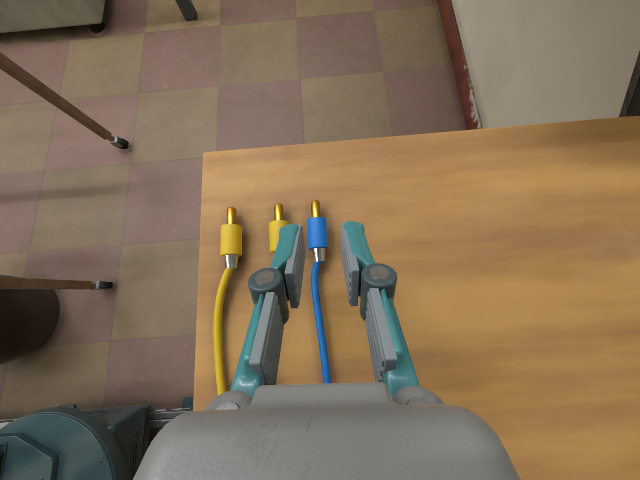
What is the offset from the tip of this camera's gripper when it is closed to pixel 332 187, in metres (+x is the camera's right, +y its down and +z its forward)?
(0.009, -0.054, 0.071)

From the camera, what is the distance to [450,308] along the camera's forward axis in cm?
18.3

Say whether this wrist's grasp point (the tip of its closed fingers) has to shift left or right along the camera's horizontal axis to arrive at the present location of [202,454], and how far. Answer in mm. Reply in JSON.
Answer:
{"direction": "left", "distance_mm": 23}

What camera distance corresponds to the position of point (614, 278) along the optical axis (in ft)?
0.601

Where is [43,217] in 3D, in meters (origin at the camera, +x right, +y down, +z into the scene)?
(-1.168, -0.095, 1.010)

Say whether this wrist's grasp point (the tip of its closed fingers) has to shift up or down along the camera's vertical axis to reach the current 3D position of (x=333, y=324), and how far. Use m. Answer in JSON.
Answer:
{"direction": "down", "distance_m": 0.057}

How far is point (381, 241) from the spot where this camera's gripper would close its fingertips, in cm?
7.8

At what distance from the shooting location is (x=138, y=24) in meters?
1.219

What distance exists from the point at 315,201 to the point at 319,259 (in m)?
0.047

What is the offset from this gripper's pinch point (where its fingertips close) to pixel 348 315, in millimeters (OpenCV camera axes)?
(21, 50, 48)

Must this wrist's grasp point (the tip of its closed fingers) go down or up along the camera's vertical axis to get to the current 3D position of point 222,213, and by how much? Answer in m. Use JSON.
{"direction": "up", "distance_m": 0.031}

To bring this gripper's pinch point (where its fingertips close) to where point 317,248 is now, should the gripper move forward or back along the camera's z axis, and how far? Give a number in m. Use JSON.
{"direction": "forward", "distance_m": 0.047}

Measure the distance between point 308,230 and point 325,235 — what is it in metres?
0.014

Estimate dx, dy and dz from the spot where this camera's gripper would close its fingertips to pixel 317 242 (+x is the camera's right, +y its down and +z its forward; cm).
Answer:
(-0.3, -0.6, 4.5)

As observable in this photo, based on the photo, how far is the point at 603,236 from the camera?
0.190 metres

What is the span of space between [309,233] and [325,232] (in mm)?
12

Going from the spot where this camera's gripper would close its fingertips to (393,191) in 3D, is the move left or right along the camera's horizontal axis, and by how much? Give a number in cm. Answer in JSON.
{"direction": "right", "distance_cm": 6.1}

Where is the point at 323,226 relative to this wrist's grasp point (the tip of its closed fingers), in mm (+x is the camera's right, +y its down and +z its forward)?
(1, -19, 50)

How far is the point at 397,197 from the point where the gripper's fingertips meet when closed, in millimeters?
103

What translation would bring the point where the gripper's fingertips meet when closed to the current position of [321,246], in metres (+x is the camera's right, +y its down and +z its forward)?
(0.000, -0.003, 0.045)
